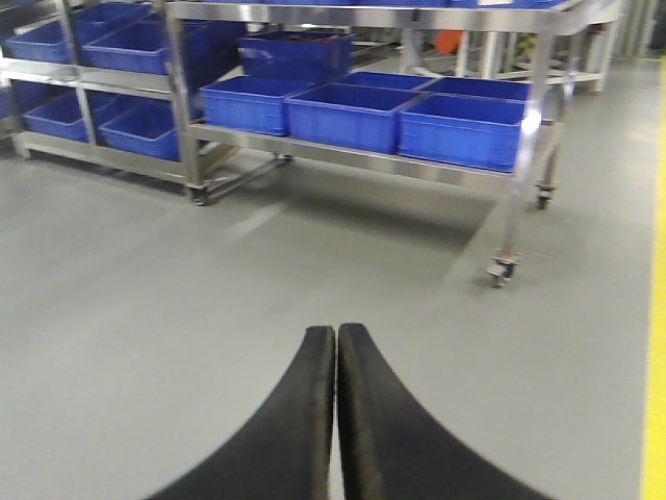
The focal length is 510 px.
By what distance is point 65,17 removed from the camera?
2.512 meters

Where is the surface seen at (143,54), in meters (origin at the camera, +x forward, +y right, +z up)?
(2.306, -0.828, 0.800)

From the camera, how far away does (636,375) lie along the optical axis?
4.650ft

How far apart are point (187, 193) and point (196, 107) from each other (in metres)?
0.427

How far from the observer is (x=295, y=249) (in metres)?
2.106

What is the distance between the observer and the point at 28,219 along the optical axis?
7.954ft

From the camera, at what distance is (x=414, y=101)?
1996 mm

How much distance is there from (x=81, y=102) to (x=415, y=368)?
2.261 metres

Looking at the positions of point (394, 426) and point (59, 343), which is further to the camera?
point (59, 343)

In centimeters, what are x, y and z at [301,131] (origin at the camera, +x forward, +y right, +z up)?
(211.8, -11.8, 42.3)

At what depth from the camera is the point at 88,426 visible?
1306 mm

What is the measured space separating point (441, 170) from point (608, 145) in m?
1.914

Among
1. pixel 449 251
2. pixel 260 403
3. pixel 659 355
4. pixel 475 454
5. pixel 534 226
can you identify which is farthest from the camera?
pixel 534 226

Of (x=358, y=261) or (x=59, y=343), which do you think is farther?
(x=358, y=261)

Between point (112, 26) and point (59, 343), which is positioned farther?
point (112, 26)

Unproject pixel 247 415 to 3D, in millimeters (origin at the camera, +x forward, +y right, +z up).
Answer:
(1324, -211, -461)

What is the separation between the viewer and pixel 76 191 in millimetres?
2707

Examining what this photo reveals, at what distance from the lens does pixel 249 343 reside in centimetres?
158.5

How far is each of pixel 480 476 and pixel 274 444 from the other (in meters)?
0.027

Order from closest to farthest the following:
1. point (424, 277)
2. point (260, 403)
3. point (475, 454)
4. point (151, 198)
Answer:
point (475, 454) → point (260, 403) → point (424, 277) → point (151, 198)

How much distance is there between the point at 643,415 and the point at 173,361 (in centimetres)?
126.2

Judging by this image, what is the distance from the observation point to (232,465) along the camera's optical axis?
66 millimetres

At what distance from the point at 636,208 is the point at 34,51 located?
3.092m
